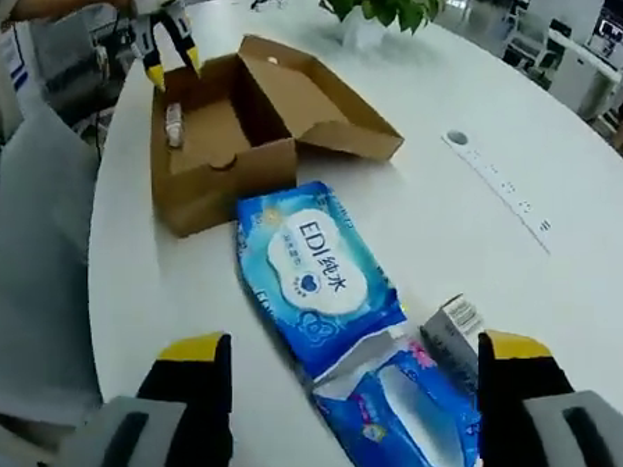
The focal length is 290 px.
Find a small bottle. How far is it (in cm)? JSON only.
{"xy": [174, 110], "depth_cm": 41.0}
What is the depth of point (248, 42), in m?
0.436
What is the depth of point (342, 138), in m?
0.314
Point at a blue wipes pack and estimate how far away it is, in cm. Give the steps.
Pixel: (310, 270)
Edges: (258, 302), (361, 237)
Apparent size = √((361 − 258)² + (302 − 237)²) = 122 px
Real size ≈ 11.2 cm
Depth = focal length × real size ÷ apparent size = 290 × 11.2 ÷ 122 = 26.6 cm
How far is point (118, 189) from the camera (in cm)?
33.1
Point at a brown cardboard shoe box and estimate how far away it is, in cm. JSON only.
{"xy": [263, 99], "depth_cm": 35.4}
